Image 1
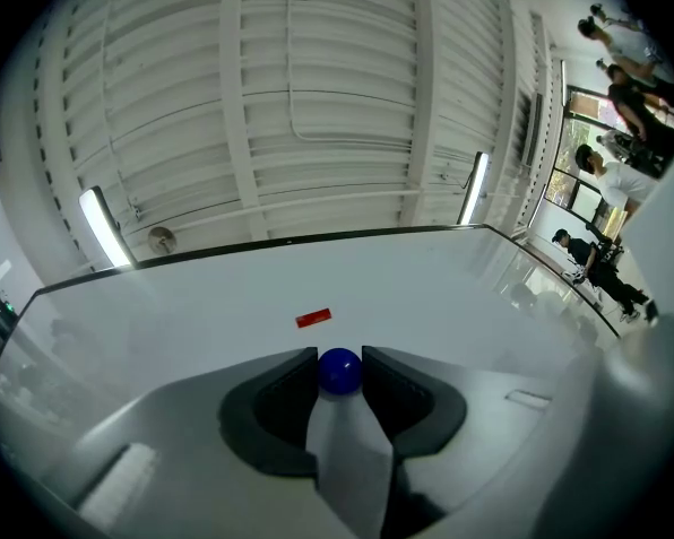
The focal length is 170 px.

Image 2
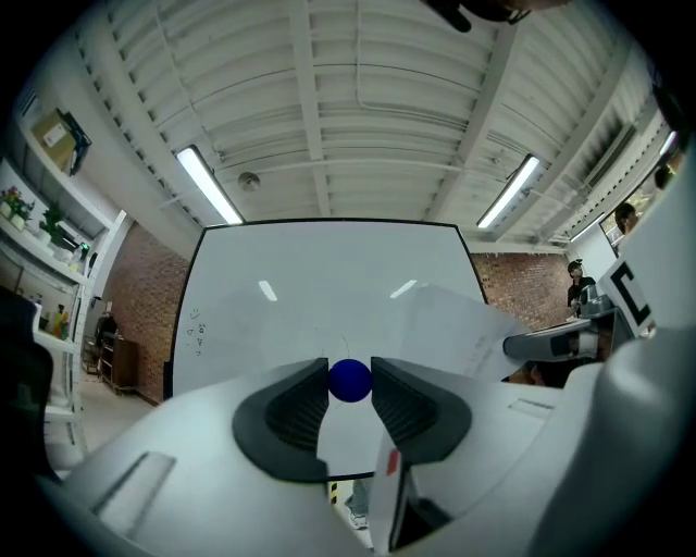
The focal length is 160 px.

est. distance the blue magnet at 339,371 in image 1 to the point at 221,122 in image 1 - 147.0 centimeters.
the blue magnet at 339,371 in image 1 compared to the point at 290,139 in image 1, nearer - The blue magnet at 339,371 in image 1.
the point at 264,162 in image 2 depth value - 137.1 centimeters.
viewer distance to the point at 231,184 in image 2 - 150.1 centimeters.
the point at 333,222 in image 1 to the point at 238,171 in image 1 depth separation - 67.0 centimeters.
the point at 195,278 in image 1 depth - 15.3 centimeters.
